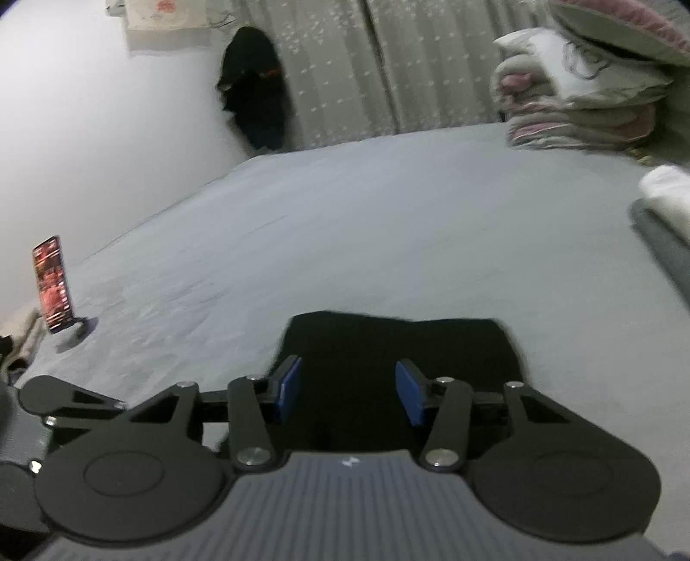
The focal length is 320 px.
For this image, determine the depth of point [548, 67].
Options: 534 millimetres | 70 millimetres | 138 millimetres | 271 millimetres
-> 534 millimetres
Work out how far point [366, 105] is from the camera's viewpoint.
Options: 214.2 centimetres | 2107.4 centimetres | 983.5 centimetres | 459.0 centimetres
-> 214.2 centimetres
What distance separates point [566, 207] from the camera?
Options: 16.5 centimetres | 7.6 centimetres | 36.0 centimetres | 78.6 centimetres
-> 36.0 centimetres
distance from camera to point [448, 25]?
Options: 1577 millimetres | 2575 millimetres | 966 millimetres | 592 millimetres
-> 1577 millimetres
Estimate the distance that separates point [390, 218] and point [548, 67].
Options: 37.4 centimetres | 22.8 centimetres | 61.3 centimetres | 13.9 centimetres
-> 61.3 centimetres
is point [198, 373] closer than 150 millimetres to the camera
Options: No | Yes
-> No
